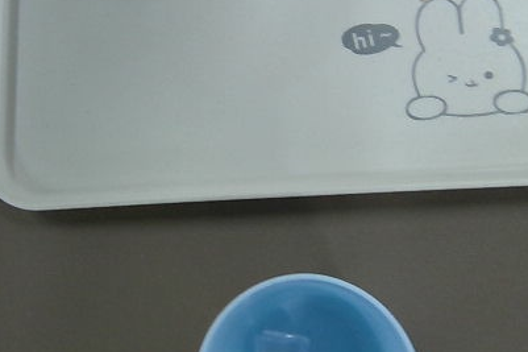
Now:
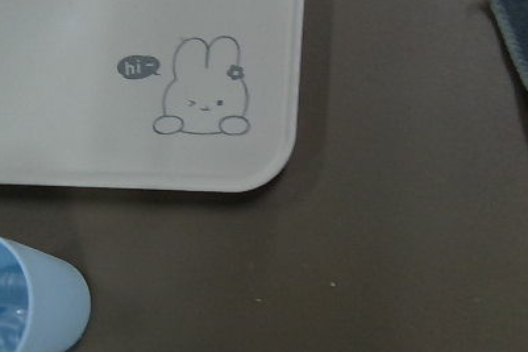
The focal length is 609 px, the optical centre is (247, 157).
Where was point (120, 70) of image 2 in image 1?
[347, 44]
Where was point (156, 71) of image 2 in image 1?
[395, 43]
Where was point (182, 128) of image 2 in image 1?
[445, 110]
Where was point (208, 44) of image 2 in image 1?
[458, 4]
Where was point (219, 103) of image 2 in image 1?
[487, 76]
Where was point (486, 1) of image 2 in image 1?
out of view
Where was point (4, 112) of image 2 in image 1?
[199, 109]
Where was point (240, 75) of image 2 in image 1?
[508, 40]
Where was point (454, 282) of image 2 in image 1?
out of view
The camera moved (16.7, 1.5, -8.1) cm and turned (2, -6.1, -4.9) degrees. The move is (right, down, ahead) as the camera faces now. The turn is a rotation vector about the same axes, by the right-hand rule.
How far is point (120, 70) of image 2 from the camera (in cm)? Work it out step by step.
Match in image 1: (347, 44)
Lens distortion: small
With the camera's turn undone = (347, 44) rotated by (-2, 6.1, 4.9) degrees = (423, 75)
Shift in x = 423 − 120 = 303 px
Pixels from centre = 423 − 247 = 176 px
Depth = (focal length × move right − pixels from centre × move ahead) / shift = (609 × 16.7 − 176 × (-8.1)) / 303 = (10170.3 − (-1425.6)) / 303 = 11595.9 / 303 = 38.3 cm
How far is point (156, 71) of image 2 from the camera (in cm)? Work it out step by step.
Match in image 1: (395, 43)
Lens distortion: small
With the camera's turn undone = (395, 43) rotated by (-2, 6.1, 4.9) degrees = (473, 78)
Shift in x = 473 − 156 = 317 px
Pixels from centre = 473 − 247 = 226 px
Depth = (focal length × move right − pixels from centre × move ahead) / shift = (609 × 16.7 − 226 × (-8.1)) / 317 = (10170.3 − (-1830.6)) / 317 = 12000.9 / 317 = 37.9 cm
